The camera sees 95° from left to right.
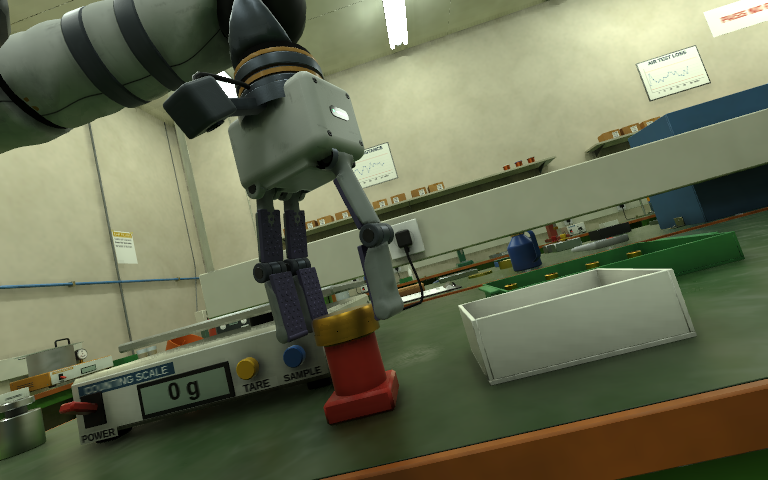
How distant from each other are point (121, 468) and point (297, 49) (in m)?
0.32

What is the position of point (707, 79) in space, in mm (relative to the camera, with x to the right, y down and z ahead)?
(3383, -1678, 3666)

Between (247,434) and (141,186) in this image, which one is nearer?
(247,434)

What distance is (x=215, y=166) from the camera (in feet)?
14.00

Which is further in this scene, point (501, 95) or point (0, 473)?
point (501, 95)

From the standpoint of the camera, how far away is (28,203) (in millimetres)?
2447

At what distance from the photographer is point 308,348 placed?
31.2cm

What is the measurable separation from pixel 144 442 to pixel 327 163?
11.25 inches

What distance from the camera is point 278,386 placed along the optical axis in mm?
315

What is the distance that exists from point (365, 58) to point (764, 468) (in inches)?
177.21

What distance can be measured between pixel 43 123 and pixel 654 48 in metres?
5.11

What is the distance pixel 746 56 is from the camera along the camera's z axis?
3646mm

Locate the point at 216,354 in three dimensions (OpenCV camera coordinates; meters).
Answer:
(-0.154, 0.105, 0.322)

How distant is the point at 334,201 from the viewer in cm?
405.3

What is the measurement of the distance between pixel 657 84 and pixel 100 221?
219.01 inches

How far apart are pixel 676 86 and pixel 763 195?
383.8 cm

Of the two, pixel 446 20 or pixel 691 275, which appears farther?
pixel 446 20

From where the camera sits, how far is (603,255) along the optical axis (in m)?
0.53

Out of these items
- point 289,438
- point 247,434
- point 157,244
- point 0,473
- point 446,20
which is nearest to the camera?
point 289,438

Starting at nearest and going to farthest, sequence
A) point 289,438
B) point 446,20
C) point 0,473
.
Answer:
point 289,438 → point 0,473 → point 446,20

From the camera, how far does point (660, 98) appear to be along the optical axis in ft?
12.19

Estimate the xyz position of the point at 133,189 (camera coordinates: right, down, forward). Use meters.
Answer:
(-2.454, -0.495, 3.435)

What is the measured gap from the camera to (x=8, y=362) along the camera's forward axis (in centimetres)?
206.7
